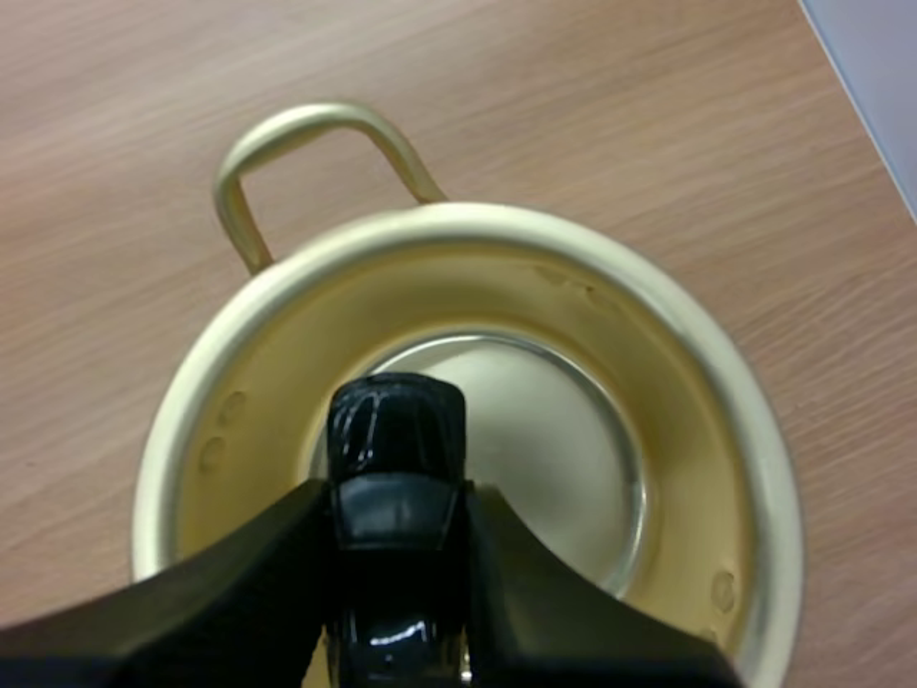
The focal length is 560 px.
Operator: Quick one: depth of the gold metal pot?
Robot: 7.8 inches
